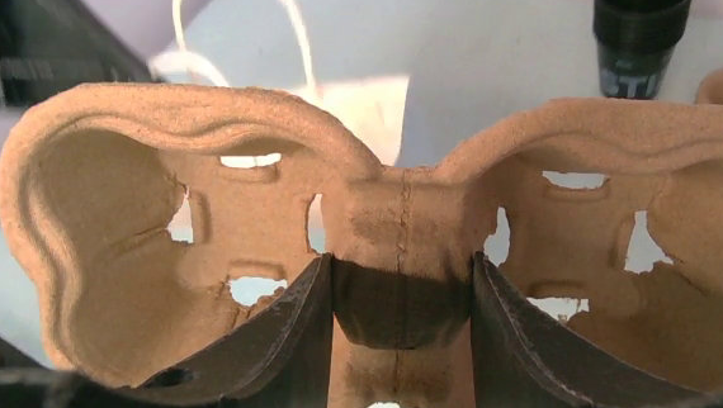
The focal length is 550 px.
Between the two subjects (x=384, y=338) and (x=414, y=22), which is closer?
(x=384, y=338)

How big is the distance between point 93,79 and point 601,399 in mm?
304

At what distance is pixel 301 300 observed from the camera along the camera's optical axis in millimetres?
111

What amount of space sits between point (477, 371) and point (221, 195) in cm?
9.2

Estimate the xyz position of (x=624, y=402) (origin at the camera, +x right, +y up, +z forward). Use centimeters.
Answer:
(3.0, -2.2, 5.9)

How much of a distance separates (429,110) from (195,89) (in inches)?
22.13

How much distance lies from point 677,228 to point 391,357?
90 mm

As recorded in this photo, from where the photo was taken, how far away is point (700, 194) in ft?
0.467

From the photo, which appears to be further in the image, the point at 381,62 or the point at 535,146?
the point at 381,62

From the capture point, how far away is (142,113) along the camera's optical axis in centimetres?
13.4

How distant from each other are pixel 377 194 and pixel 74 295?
0.305 feet

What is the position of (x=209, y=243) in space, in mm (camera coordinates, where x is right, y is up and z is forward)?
(-47, -13, 177)

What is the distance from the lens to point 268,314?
10.5cm

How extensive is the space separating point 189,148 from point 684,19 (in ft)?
1.687

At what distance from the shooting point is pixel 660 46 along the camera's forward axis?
0.504m

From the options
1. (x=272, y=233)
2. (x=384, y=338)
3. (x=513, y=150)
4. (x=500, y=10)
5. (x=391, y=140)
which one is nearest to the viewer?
(x=513, y=150)

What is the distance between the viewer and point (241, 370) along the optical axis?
0.079 meters

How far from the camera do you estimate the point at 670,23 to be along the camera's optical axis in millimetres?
482

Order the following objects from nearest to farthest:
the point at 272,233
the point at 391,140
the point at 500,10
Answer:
the point at 272,233
the point at 391,140
the point at 500,10

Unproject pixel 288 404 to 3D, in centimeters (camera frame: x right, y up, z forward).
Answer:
(-1.0, -2.9, 7.8)

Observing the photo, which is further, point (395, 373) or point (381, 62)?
point (381, 62)

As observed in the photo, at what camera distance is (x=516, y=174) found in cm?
14.9

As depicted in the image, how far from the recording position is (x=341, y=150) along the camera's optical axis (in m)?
0.130
